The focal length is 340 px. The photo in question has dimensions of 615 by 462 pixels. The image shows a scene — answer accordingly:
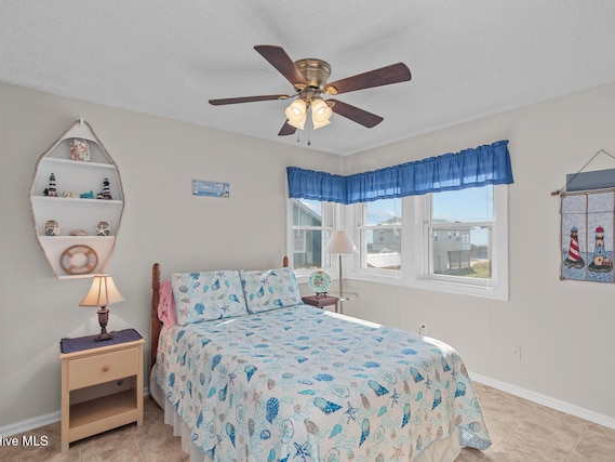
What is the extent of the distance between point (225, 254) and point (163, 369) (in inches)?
47.5

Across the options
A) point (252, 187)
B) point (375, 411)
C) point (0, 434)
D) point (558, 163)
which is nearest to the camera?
point (375, 411)

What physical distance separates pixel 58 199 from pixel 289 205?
2.22 metres

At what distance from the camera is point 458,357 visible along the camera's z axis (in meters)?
2.18

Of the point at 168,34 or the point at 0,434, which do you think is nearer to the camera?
the point at 168,34

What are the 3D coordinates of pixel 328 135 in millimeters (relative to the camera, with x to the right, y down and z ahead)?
(219, -1042, 3730)

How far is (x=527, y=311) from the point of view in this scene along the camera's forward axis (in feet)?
9.60

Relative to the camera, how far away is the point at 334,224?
4583 mm

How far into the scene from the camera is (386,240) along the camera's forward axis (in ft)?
13.9

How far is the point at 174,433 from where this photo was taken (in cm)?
232

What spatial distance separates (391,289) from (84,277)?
3059mm

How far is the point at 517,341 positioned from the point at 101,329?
3.44m

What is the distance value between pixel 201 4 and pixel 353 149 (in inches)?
116

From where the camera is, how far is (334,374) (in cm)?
175

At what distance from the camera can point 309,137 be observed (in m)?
3.73

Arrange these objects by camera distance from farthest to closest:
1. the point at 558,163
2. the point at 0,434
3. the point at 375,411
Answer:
the point at 558,163, the point at 0,434, the point at 375,411

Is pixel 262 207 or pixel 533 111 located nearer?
pixel 533 111

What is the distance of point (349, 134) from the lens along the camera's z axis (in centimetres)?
369

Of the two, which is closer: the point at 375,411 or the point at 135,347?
the point at 375,411

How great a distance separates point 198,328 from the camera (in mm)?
2525

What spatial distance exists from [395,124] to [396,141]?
57 centimetres

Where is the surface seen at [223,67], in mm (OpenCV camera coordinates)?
(-550, -1059, 2184)

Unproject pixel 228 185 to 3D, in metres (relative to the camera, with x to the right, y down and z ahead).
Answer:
(-0.82, -0.47, 3.47)
